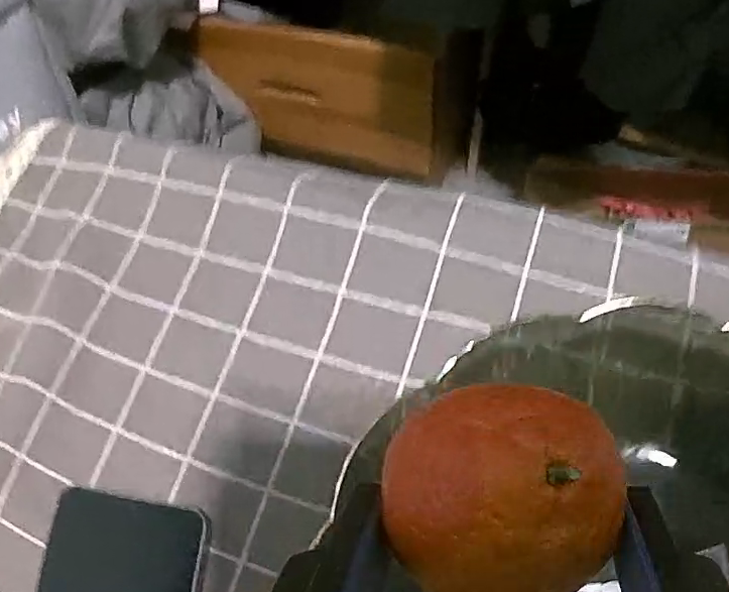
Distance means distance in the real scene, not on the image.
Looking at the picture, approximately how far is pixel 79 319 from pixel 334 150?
22.18 inches

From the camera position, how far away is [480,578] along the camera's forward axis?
0.089 meters

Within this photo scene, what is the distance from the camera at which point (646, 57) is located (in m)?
0.402

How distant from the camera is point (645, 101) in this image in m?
0.430

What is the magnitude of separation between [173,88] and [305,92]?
16.6cm

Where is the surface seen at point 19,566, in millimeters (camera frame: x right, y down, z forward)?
(-163, 114, 229)

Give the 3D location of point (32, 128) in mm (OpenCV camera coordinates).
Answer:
(-229, -113, 365)

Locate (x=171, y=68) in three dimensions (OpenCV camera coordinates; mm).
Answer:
(-251, -283, 716)

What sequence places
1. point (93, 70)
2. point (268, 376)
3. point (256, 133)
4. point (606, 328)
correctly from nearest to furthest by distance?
point (606, 328) < point (268, 376) < point (93, 70) < point (256, 133)

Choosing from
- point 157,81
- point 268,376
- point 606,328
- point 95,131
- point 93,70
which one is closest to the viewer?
point 606,328

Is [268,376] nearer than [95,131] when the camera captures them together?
Yes

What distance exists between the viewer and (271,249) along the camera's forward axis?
304 millimetres

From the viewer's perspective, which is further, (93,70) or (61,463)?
(93,70)

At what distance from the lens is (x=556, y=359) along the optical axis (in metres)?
0.259

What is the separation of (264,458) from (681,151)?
2.216 feet

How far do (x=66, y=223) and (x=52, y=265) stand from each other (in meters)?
0.027

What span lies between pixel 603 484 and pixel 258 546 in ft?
0.608

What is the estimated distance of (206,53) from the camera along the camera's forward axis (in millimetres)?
760

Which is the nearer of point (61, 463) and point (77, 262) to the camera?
point (61, 463)

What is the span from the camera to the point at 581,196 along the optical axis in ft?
2.233

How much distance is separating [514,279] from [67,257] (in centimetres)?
23.8

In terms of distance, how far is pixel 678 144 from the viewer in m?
0.705

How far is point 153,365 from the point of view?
28.4 cm
